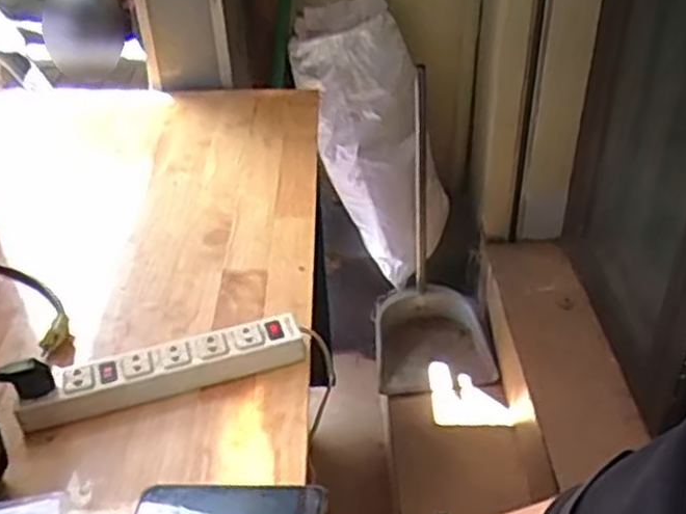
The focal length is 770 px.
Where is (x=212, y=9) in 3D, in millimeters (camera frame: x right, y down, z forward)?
(-231, -444, 1430)

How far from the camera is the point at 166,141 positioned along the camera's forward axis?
4.365ft

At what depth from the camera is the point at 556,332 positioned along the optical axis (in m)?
1.616

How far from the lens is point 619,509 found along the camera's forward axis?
0.278m

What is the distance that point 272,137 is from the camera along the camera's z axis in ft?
4.212

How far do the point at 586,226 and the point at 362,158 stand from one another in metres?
0.553

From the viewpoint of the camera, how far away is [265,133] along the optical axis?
1.310m

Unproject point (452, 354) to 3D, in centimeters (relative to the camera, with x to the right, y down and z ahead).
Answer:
(26.0, 23.2, 181.3)

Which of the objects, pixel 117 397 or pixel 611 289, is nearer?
pixel 117 397

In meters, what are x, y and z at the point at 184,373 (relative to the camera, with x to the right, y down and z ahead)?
(-0.164, 0.122, 0.828)

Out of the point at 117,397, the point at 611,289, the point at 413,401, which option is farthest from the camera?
the point at 611,289

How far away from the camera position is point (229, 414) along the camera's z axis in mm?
817

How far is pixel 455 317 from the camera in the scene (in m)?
1.853

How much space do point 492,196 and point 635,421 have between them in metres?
0.624

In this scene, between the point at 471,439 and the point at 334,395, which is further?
the point at 334,395

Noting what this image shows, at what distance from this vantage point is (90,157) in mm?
1480

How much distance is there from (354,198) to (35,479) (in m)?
1.130

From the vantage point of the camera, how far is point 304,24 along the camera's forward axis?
1746mm

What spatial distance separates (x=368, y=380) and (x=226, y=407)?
1.101 meters

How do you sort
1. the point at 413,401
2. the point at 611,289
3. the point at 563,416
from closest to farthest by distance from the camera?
the point at 563,416 < the point at 413,401 < the point at 611,289

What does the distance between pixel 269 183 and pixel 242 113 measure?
27.6 cm

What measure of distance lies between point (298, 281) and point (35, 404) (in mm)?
332

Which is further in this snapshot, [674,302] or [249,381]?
[674,302]
